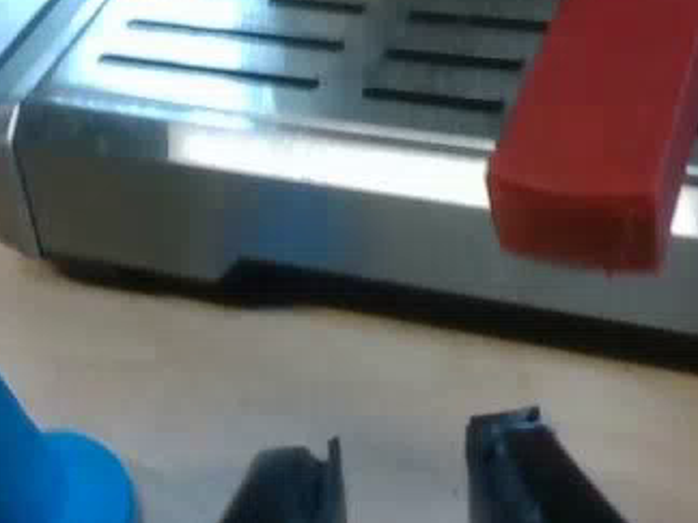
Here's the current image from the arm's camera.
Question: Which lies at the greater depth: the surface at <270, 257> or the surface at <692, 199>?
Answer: The surface at <270, 257>.

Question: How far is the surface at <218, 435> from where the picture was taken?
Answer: 334 mm.

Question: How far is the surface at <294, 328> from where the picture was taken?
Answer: 353 mm.

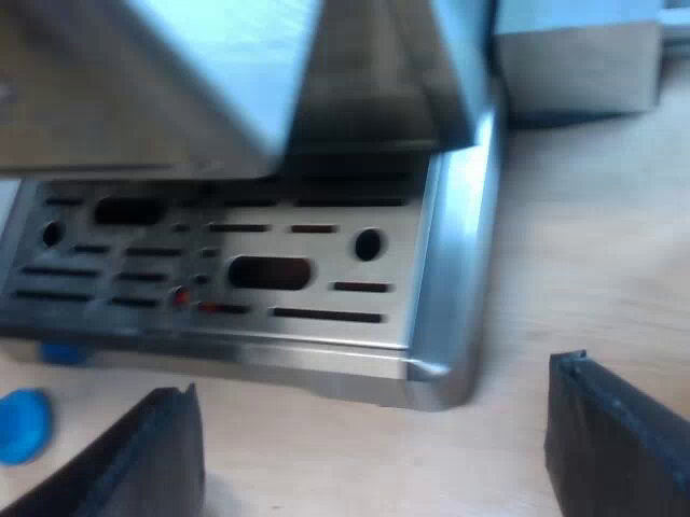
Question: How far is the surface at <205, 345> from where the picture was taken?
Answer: 365 mm.

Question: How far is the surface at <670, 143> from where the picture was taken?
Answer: 366 mm.

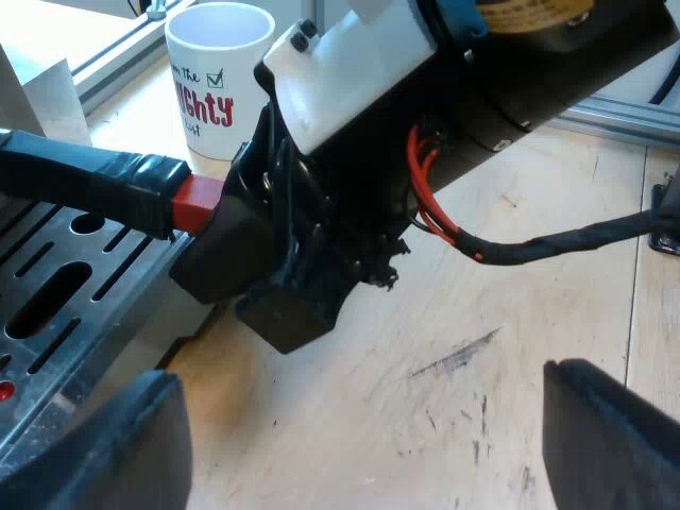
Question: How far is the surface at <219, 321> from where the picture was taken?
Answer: 399 mm.

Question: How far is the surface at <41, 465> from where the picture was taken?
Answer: 85 mm.

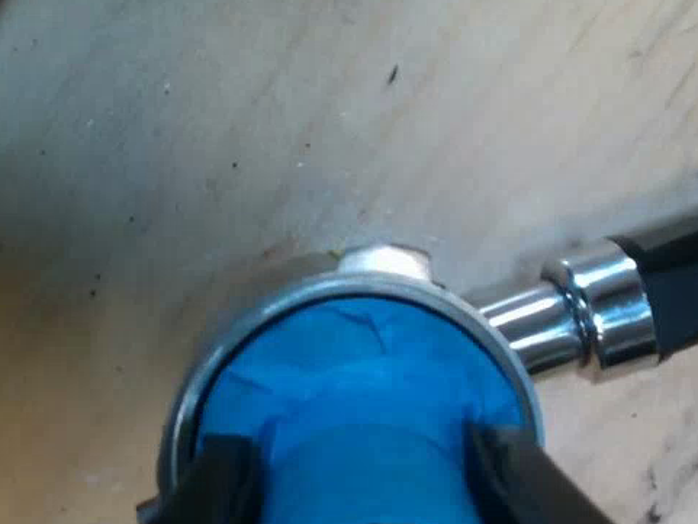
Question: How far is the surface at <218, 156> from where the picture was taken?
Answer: 173 mm.

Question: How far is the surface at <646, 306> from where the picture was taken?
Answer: 158 mm.

